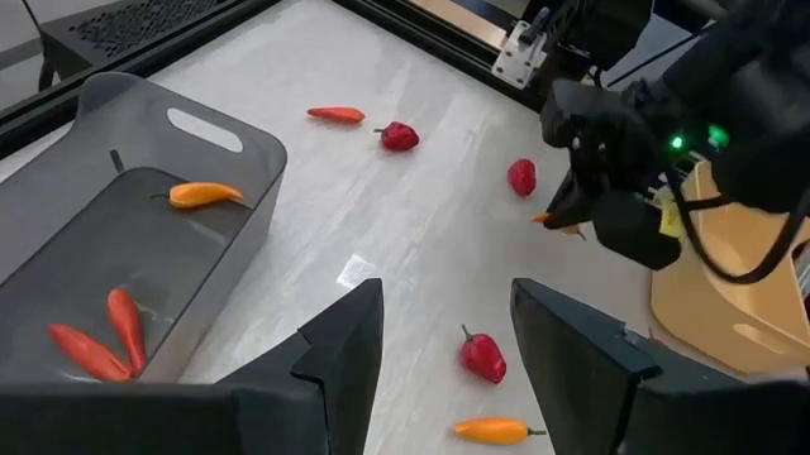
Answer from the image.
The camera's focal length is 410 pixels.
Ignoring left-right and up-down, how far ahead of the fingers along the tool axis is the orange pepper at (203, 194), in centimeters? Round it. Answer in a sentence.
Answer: The axial distance from the jaws to the orange pepper at (203, 194) is 21 cm.
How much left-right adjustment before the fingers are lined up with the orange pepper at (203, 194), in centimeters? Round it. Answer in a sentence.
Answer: The lateral shift required before the jaws line up with the orange pepper at (203, 194) is 17 cm to the left.
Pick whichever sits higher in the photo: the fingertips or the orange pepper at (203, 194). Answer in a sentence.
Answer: In the photo, the orange pepper at (203, 194) appears higher than the fingertips.
